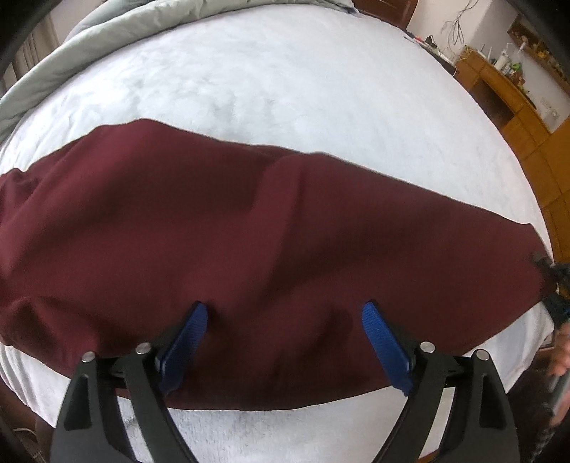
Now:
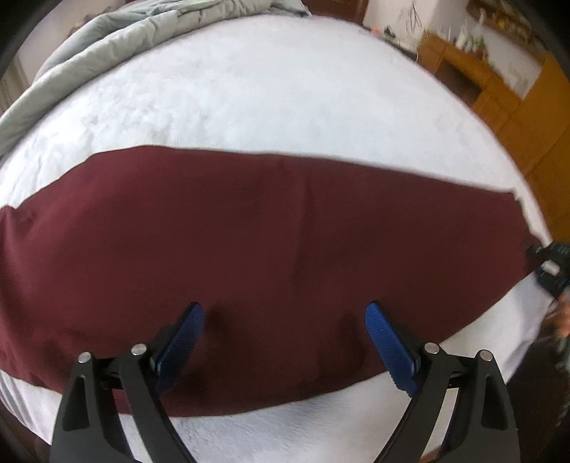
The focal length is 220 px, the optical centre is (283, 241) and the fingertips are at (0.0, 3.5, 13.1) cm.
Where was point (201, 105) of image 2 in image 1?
[265, 88]
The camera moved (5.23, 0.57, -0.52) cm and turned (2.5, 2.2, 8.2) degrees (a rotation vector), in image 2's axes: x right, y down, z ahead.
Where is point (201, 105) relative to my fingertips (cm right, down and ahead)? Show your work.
Same point in image 1: (265, 88)
Lens distortion: too large to triangulate
Depth by eye ≈ 23.8 cm
Right of the camera ≈ -10.9 cm
Down from the camera ≈ -18.2 cm
Offset = (right, down, depth) − fingertips = (-10.9, -18.2, 23.8) − (0.0, 3.5, 13.1) = (-10.9, -21.7, 10.7) cm
Between the fingers? no
